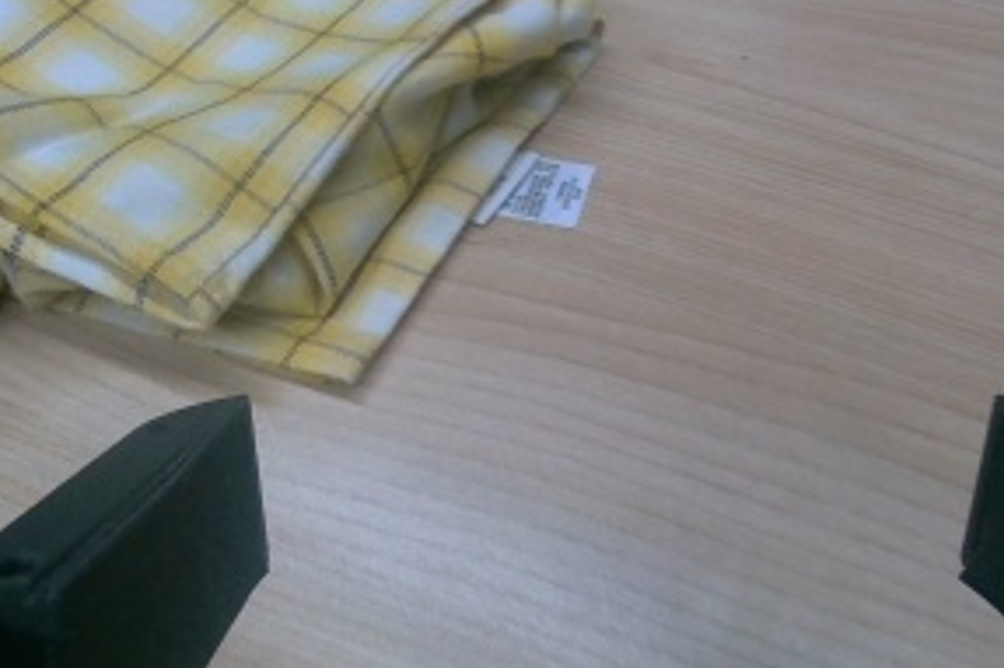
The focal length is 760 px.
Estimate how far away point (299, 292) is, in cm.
18.2
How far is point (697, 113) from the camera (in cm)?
22.4
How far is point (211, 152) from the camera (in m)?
0.172
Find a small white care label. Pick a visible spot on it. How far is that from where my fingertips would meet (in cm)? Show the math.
Where the fingertips would meet: at (604, 418), depth ≈ 11.2 cm
Small white care label: at (540, 190), depth ≈ 20.9 cm
Forward = object depth − fingertip depth = 20.9 − 11.2 = 9.7 cm
Right of the fingertips ≈ -1.0 cm
Down from the fingertips ≈ -5.7 cm
Distance = √(forward² + right² + down²) = √(9.7² + (-1.0)² + (-5.7)²) = 11.3 cm
